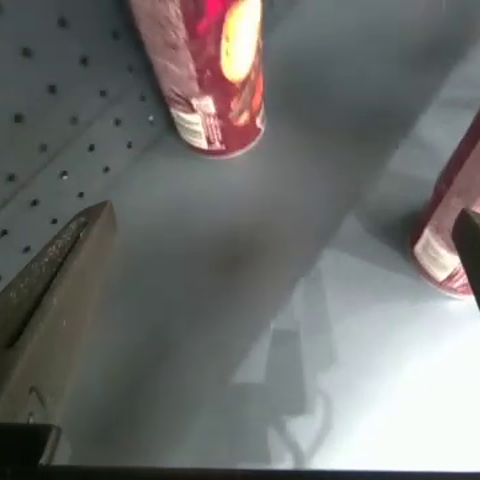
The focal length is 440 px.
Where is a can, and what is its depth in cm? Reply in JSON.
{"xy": [200, 34], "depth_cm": 21.5}
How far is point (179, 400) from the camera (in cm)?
24.9
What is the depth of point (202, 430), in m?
0.242
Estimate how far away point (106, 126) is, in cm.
28.2
